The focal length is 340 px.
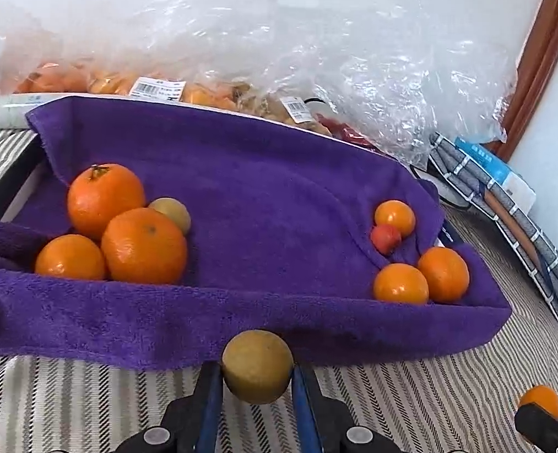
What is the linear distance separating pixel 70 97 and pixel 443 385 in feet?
1.129

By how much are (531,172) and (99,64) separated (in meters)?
0.755

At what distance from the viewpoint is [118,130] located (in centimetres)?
24.3

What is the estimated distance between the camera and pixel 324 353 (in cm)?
14.9

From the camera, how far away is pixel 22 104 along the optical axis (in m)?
0.225

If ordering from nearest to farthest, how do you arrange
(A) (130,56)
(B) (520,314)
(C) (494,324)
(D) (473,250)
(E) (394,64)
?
(C) (494,324), (D) (473,250), (B) (520,314), (A) (130,56), (E) (394,64)

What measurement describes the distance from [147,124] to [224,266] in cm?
15.2

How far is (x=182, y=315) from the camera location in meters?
0.118

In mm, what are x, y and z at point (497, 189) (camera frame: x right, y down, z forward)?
(270, -57, 356)

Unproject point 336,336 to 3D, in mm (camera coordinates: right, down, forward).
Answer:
(26, 48, 144)

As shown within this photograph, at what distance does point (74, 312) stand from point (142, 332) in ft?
0.089

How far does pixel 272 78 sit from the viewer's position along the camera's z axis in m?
0.370

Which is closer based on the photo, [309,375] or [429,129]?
[309,375]

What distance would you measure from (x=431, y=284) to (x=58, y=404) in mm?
222

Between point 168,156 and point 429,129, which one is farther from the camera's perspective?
point 429,129

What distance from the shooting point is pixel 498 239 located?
0.425 metres

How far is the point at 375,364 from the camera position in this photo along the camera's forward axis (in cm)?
16.7

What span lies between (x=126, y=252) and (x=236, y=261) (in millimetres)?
70

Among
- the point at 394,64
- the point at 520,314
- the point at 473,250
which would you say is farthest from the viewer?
the point at 394,64

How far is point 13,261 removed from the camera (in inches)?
4.69

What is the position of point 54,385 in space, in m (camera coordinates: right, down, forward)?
(-0.089, 0.060, 0.101)

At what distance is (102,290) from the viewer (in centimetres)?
10.6

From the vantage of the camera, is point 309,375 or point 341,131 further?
point 341,131
